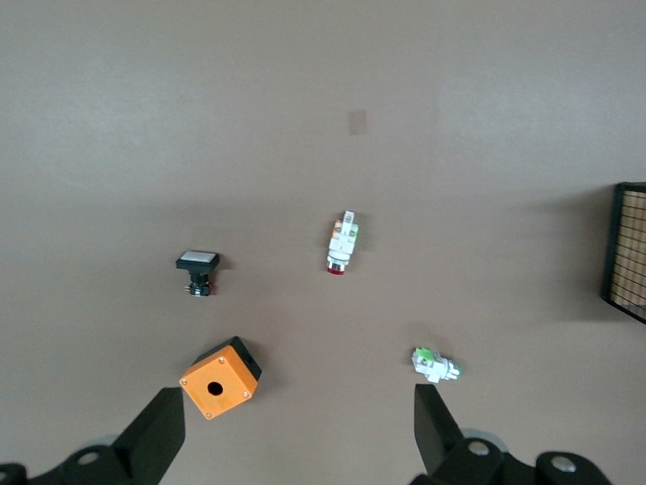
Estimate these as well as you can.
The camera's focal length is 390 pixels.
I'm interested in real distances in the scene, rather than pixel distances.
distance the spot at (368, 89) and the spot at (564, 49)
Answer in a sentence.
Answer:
The vector from the spot at (368, 89) to the spot at (564, 49) has a length of 23.4 centimetres.
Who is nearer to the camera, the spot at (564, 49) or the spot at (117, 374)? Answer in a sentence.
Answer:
Comparing how far the spot at (564, 49) and the spot at (117, 374) are from the camera, the nearer is the spot at (564, 49).
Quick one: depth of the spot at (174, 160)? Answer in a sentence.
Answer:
From the look of it, the spot at (174, 160) is 52.1 centimetres from the camera.
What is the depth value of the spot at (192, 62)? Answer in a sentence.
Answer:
Along the camera's viewing axis, the spot at (192, 62) is 49.0 centimetres out.
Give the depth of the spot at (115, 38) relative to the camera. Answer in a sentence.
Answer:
The estimated depth of the spot at (115, 38) from the camera is 49.0 centimetres.
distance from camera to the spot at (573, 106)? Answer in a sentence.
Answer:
From where the picture was taken, the spot at (573, 106) is about 47.3 centimetres away.
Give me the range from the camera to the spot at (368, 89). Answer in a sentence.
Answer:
The range from the camera to the spot at (368, 89) is 48.4 centimetres.
